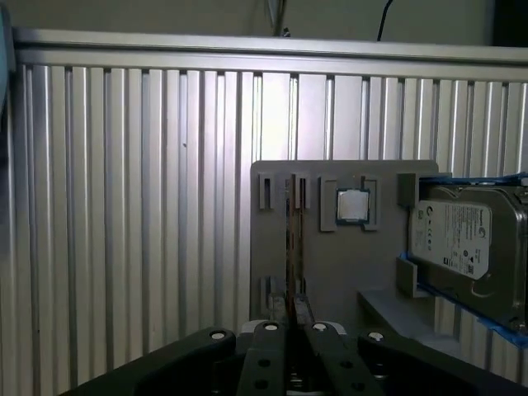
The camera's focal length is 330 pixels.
Query: width of the square silver processor chip at (x=352, y=201)? Report lengths in inches.
Result: Around 1.3 inches across.
Query: If I'm looking through this camera, how far away is the square silver processor chip at (x=352, y=201)? Report lengths in inches.
Result: About 13.3 inches from the camera.
